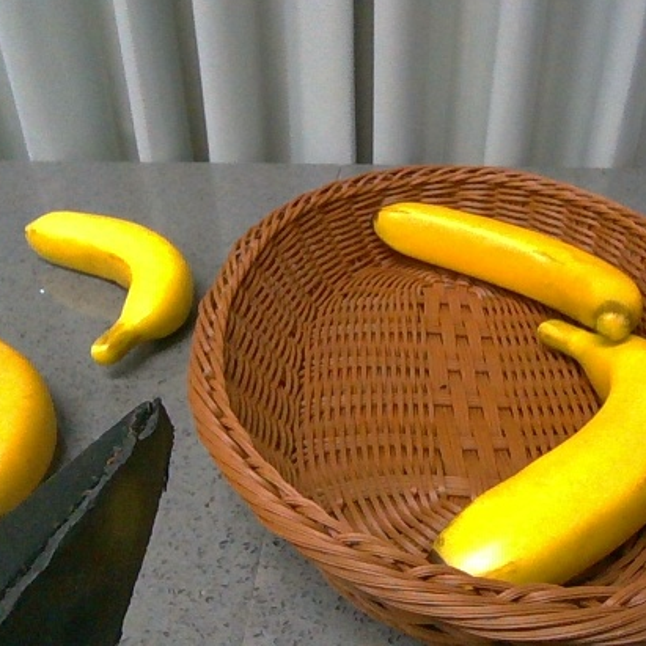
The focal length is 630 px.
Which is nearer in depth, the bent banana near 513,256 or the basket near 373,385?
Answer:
The basket is in front.
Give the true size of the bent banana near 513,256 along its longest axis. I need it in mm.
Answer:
173 mm.
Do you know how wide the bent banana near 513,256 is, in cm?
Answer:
Around 3.8 cm, I'd say.
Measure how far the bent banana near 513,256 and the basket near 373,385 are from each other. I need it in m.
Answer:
It's about 0.123 m.
